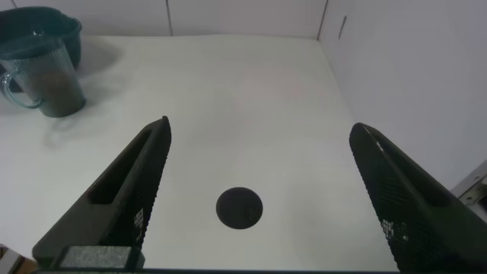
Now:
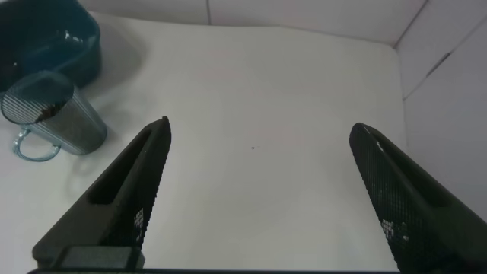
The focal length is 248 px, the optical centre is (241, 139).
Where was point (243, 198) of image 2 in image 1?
[216, 129]
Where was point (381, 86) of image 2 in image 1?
[313, 59]
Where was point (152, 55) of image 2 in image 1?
[125, 54]
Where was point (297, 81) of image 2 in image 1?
[248, 60]
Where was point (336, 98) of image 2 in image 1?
[280, 67]
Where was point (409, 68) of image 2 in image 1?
[328, 43]
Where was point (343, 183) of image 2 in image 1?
[297, 113]
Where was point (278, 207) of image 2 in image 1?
[247, 132]
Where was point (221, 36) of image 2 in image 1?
[183, 41]
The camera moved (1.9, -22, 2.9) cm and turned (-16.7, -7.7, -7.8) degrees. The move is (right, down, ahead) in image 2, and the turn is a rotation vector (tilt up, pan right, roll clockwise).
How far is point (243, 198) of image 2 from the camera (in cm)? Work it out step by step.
Match in image 1: (216, 129)
Lens distortion: small
Without the rotation = (216, 129) rotated by (16.7, 7.7, 7.8) degrees = (256, 53)
Disparity in y = 53 - 198 = -145 px
Pixels from centre = 53 - 139 = -86 px
Depth = (focal length * move down - pixels from centre * move ahead) / disparity = (248 * (-22) - (-86) * 2.9) / (-145) = (-5456 - (-249.4)) / (-145) = -5206.6 / (-145) = 35.9 cm
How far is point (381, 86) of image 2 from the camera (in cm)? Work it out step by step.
Match in image 1: (313, 59)
Lens distortion: small
Without the rotation = (313, 59) rotated by (16.7, 7.7, 7.8) degrees = (384, -24)
Disparity in y = -24 - 86 = -110 px
Pixels from centre = -24 - 139 = -163 px
Depth = (focal length * move down - pixels from centre * move ahead) / disparity = (248 * (-22) - (-163) * 2.9) / (-110) = (-5456 - (-472.7)) / (-110) = -4983.3 / (-110) = 45.3 cm
